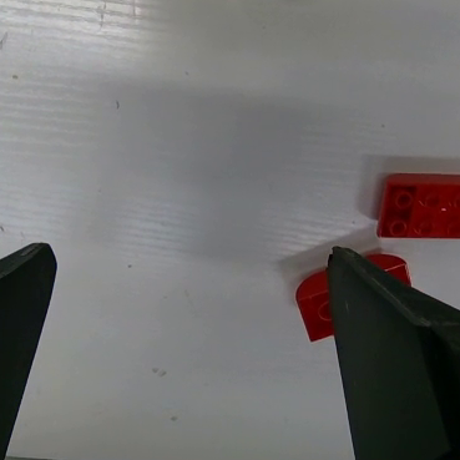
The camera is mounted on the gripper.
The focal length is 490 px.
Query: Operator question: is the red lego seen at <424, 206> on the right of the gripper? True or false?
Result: True
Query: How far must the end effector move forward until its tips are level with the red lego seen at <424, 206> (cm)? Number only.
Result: 8.2
